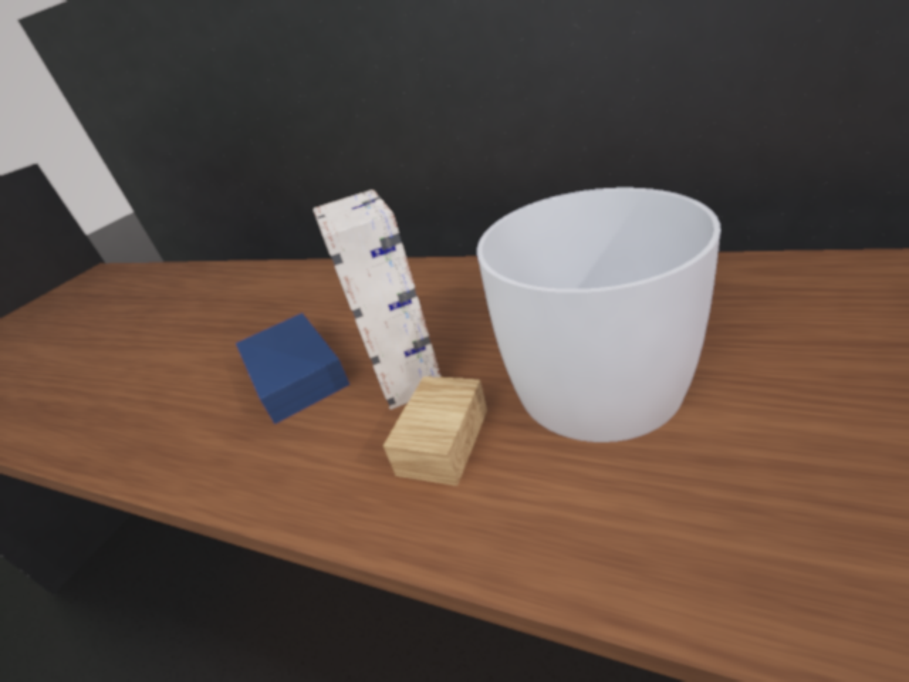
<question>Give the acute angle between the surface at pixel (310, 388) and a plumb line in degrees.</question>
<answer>0</answer>
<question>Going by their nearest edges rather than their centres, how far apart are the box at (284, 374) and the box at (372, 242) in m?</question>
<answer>0.038</answer>
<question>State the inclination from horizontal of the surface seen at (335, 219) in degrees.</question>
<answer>0</answer>
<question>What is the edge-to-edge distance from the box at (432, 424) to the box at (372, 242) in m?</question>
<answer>0.022</answer>
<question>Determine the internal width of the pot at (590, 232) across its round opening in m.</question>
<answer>0.205</answer>
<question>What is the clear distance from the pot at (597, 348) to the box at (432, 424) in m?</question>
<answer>0.032</answer>
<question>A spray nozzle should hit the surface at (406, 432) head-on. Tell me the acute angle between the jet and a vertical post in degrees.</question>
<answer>0</answer>
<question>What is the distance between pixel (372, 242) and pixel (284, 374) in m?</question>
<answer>0.240</answer>
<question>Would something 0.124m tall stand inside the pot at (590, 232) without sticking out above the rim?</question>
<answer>Yes.</answer>
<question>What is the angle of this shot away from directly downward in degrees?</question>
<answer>56</answer>
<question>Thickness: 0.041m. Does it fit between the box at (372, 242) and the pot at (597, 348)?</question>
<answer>Yes.</answer>
